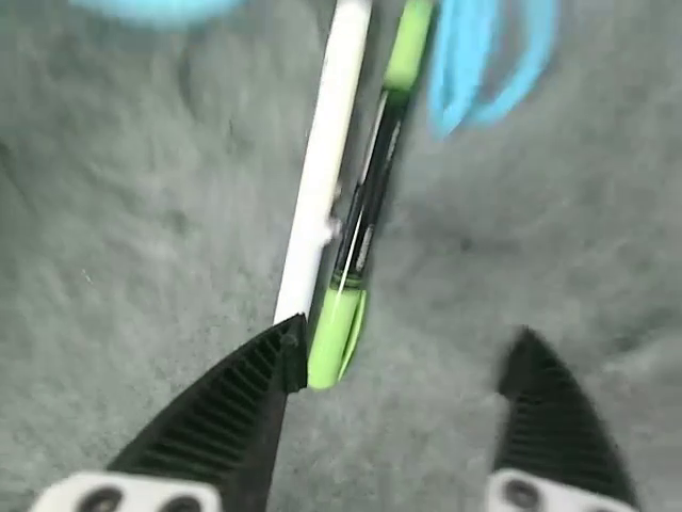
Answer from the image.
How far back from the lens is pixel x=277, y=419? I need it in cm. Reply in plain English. Pixel x=277, y=419 sits 10.4 cm from the camera.
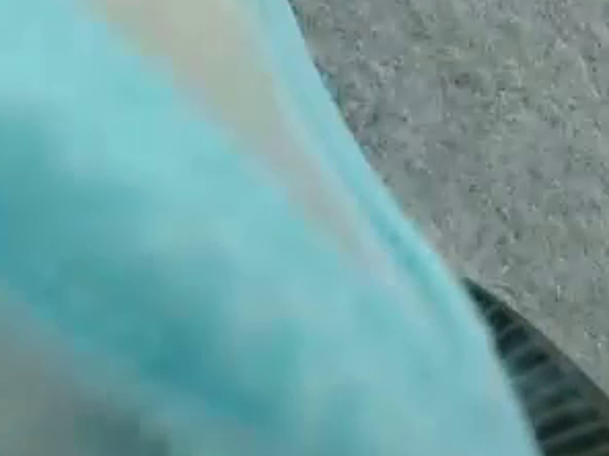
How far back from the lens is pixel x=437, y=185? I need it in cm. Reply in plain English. Pixel x=437, y=185 sits 23.5 cm from the camera.
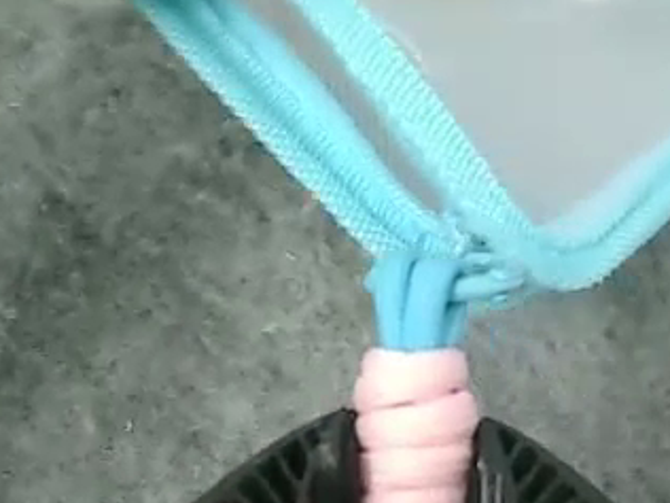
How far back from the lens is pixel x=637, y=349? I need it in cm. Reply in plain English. Pixel x=637, y=349 sits 28.2 cm from the camera.
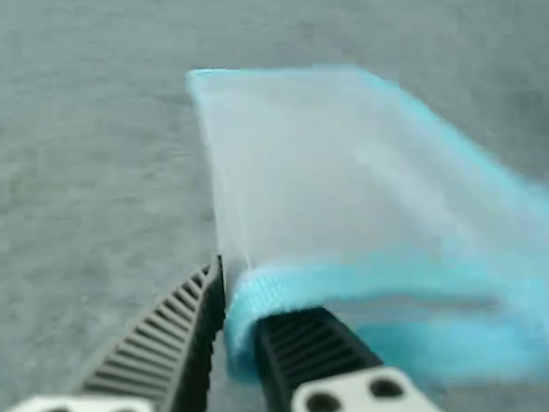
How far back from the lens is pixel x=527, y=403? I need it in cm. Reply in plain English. Pixel x=527, y=403 sits 17.4 cm from the camera.
